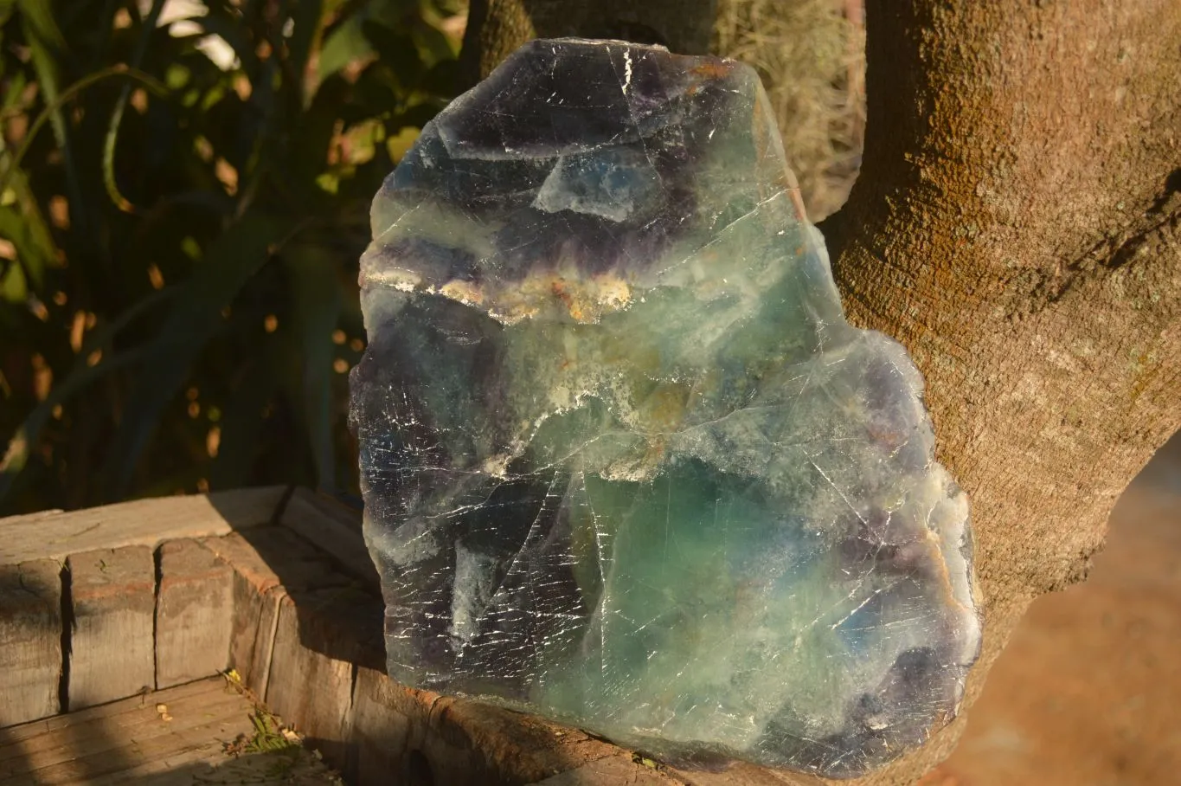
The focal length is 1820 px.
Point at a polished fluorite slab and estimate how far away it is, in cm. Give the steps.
Pixel: (647, 429)
Edge pixels: (470, 93), (824, 772)
Span in pixels = sqrt((824 - 470)^2 + (772 - 93)^2) = 766 px
True span: about 24.0 cm
Distance from the camera = focal length * true span / span in pixels = 1820 * 24.0 / 766 = 57.0 cm
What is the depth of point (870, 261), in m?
0.60
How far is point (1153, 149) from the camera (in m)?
0.56
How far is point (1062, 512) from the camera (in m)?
0.60
